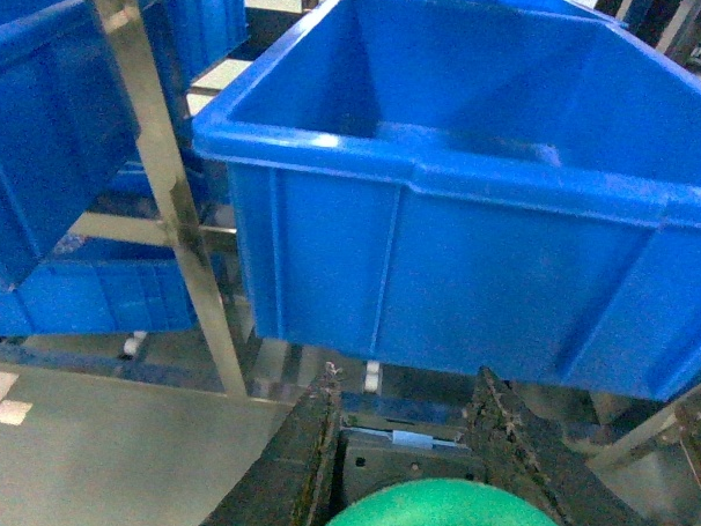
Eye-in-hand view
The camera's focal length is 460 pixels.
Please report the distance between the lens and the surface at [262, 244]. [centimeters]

28.6 centimeters

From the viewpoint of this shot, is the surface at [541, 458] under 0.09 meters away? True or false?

true

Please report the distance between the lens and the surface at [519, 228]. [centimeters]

24.6 centimeters

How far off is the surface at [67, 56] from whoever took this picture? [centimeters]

40.8 centimeters

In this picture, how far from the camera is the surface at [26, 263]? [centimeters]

38.6 centimeters

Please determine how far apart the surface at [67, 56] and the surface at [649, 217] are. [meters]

0.458 meters

